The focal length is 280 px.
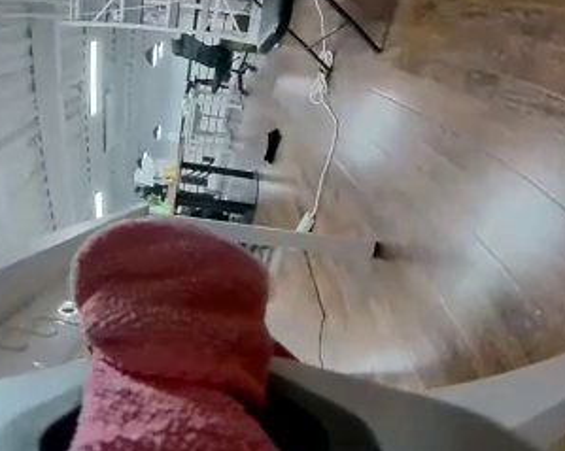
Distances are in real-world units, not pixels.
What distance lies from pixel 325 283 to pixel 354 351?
334 millimetres

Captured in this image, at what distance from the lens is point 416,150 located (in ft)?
2.779

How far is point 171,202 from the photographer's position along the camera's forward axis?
7.138ft

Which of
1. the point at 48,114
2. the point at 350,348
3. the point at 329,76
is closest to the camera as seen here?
the point at 350,348

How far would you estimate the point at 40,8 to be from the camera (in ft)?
6.126

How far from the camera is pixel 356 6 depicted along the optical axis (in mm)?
1156

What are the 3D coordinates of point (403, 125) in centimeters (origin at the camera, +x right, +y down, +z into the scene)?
(39.6, -30.9, 90.6)

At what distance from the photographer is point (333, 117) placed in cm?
136.5

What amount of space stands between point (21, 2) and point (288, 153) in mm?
3037

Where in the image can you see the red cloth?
(169, 370)

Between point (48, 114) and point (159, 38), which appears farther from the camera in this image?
point (159, 38)

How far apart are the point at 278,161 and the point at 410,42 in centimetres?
133.6

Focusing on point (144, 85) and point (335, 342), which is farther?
point (144, 85)

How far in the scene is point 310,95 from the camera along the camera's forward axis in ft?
5.349

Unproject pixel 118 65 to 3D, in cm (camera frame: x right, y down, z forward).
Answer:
(-241.1, -255.6, 354.1)

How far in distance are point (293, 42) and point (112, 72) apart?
3316 mm

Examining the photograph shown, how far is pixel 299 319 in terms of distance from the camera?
4.558ft

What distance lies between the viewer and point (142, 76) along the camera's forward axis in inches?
148.52
